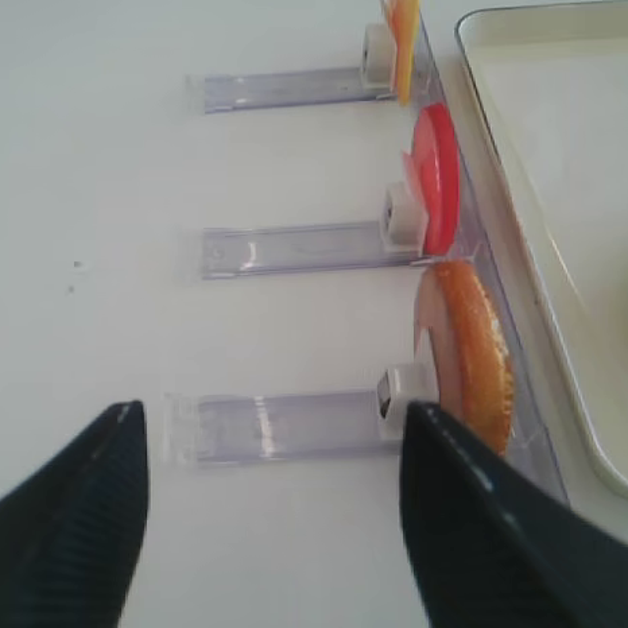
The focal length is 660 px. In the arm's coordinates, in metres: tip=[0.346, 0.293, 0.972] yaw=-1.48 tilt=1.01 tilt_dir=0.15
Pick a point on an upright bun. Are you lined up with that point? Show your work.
Upright bun: pixel (471, 352)
Going straight down, the gripper lands at: (314, 618)
Offset right in the picture ≈ 0.065 m
Offset up in the picture ≈ 0.070 m
Picture right, in the arm's axes = (cos(yaw), sin(yaw)) = (cos(-1.48), sin(-1.48)) = (0.091, -0.996)
Picture up, in the arm's axes = (-sin(yaw), cos(yaw)) = (0.996, 0.091)
Move = offset right × picture right + offset up × picture up = 0.065 × (0.091, -0.996) + 0.070 × (0.996, 0.091) = (0.076, -0.058) m
Goal = tip + move = (0.346, 0.293) + (0.076, -0.058) = (0.422, 0.235) m
Distance to move = √(0.076² + (-0.058)²) = 0.096 m
Lined up (within 0.02 m)? 0.096 ≥ 0.02, so no
